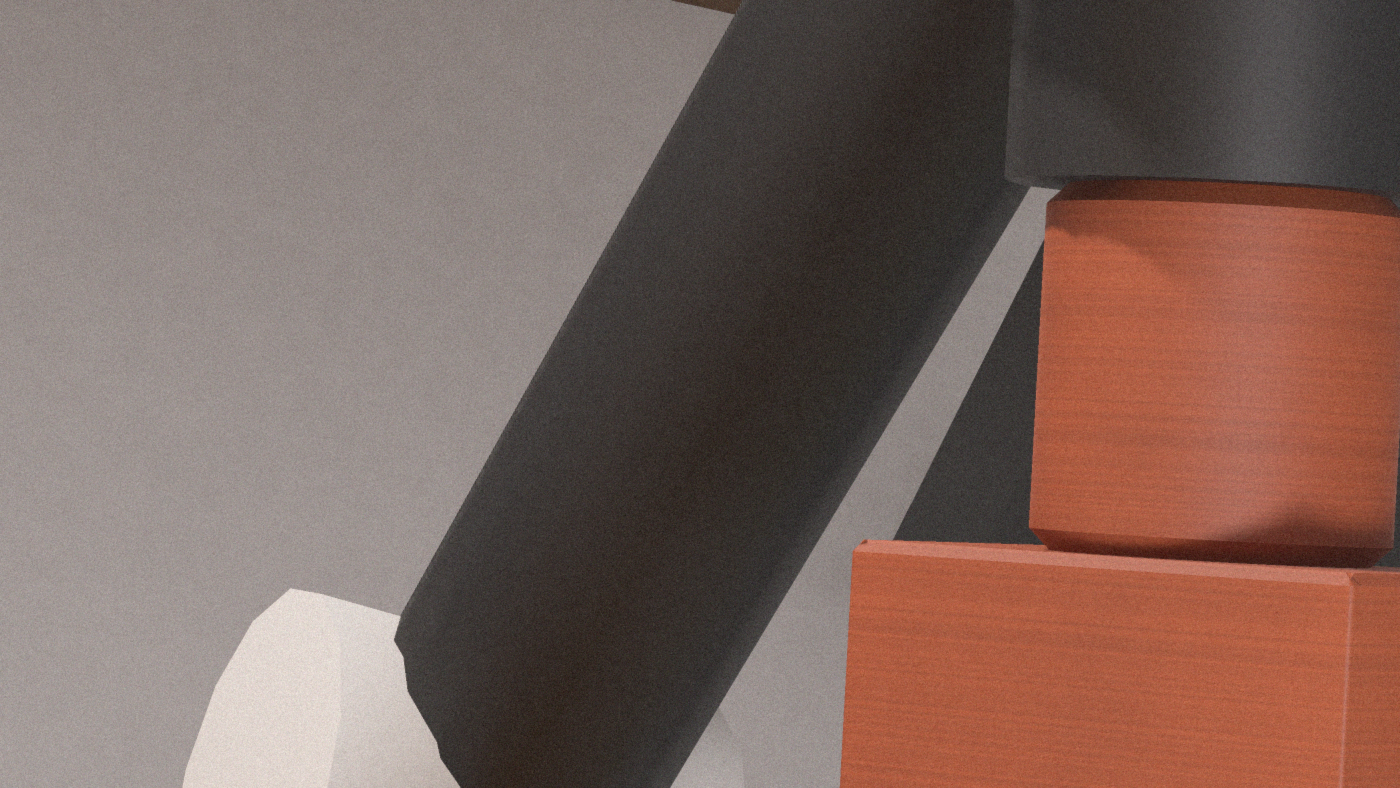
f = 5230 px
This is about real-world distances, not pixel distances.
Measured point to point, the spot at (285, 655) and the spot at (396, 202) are 9 ft apart.
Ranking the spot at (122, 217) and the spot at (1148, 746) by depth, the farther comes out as the spot at (122, 217).
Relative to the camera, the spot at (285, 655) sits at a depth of 3 ft.
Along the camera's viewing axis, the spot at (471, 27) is 14 ft out.
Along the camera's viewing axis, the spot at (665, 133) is 14 ft out.
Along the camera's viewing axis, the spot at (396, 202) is 13 ft out.
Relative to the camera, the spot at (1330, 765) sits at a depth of 2 ft.
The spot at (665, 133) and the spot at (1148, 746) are 12 ft apart.
